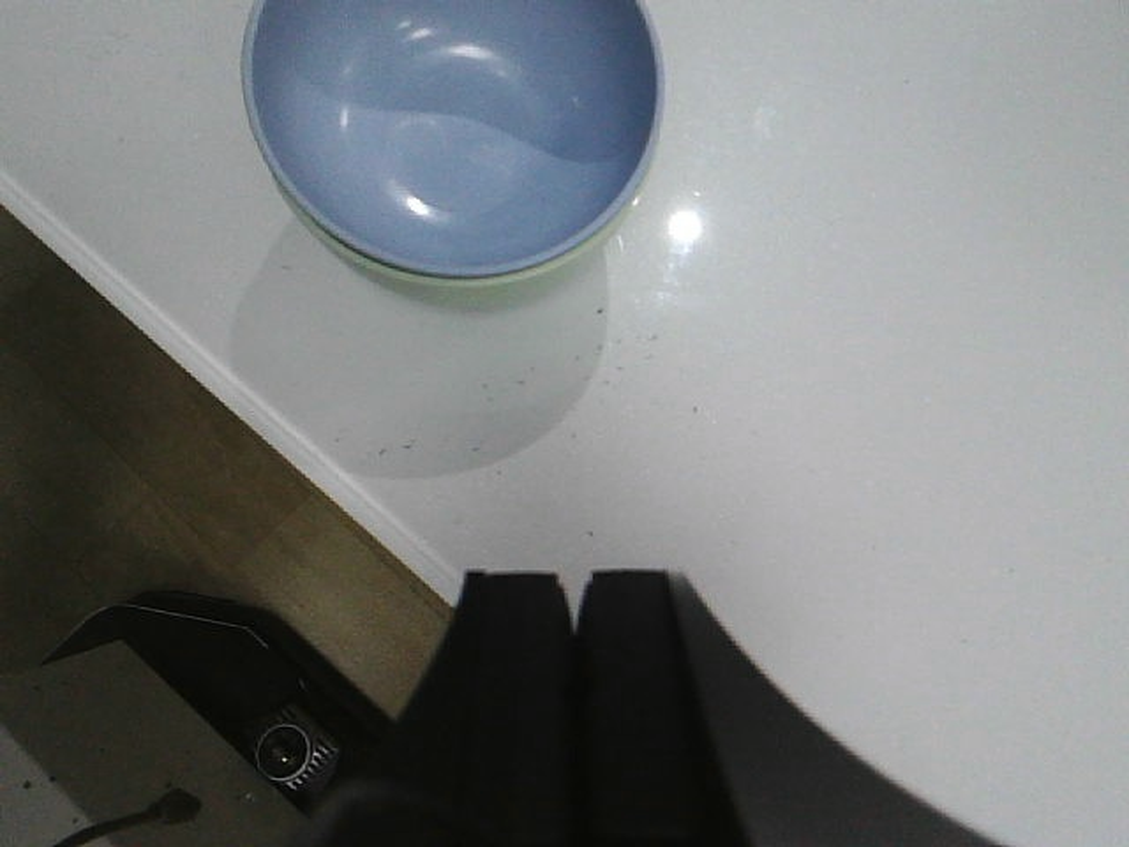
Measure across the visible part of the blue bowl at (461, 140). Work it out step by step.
Physical size ≈ 12.7 cm
Edges: (256, 139), (653, 139)
Size in pixels = 653 - 256 = 397 px
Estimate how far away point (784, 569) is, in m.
0.307
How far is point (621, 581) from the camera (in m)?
0.109
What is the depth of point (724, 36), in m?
0.389
